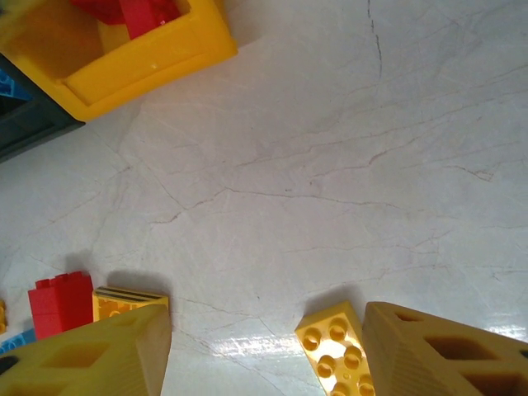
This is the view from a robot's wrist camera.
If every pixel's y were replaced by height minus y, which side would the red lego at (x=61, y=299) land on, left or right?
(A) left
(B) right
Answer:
A
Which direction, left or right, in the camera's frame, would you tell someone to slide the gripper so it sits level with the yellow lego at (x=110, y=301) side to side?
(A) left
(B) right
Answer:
A
